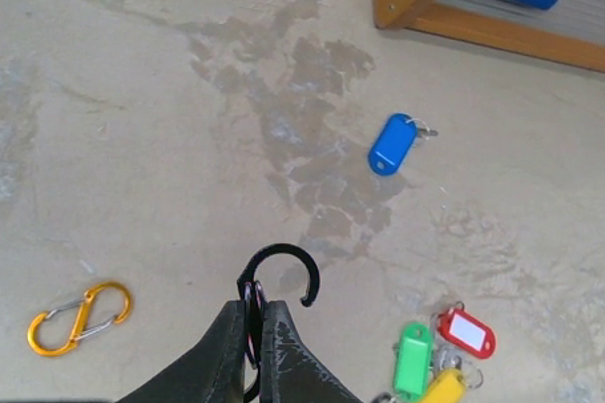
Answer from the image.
Q1. To list the yellow tag at pixel (446, 390) after the orange figure-eight metal clip at pixel (80, 333) when naming things across the image from one edge to the other, which edge, left or right, do you begin at?
A1. Left.

Q2. Would the yellow tag at pixel (446, 390) be on the left or right hand side of a person looking over the camera's shoulder?
A2. Right.

